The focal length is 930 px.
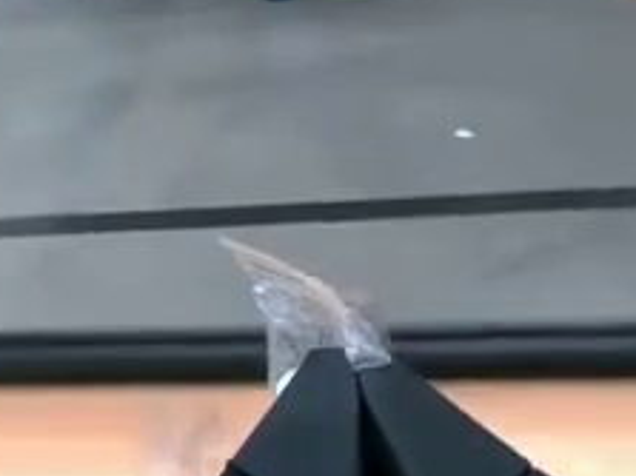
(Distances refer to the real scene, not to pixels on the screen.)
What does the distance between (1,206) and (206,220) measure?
494 millimetres

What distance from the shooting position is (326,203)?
6.580 ft

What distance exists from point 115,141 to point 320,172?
54.1 centimetres

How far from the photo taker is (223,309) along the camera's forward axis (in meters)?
1.757

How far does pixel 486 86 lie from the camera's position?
2.352 m

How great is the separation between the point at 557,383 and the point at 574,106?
76.09 inches

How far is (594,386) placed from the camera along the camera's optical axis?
416 mm

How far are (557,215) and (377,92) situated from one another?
649mm

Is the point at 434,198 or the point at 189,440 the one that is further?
the point at 434,198

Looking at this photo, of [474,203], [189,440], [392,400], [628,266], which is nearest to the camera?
[392,400]

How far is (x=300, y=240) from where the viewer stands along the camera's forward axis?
191.2cm

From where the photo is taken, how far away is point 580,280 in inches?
69.16

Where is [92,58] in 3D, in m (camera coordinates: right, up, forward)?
(-0.653, 0.519, 2.639)

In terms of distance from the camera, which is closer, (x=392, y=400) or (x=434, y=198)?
(x=392, y=400)

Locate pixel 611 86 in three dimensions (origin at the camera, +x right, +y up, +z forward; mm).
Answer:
(717, 371, 2300)

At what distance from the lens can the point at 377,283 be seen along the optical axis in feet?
5.876

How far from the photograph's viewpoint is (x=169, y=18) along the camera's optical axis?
2.807 m

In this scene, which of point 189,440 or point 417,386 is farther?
point 189,440

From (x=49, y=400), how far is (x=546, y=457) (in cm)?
22.6

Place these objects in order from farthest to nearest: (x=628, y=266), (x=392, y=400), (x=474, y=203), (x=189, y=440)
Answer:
1. (x=474, y=203)
2. (x=628, y=266)
3. (x=189, y=440)
4. (x=392, y=400)

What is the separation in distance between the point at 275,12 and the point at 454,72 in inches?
25.91

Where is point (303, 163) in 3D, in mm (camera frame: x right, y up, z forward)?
(-36, 171, 2132)

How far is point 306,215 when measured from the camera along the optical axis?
6.507 feet
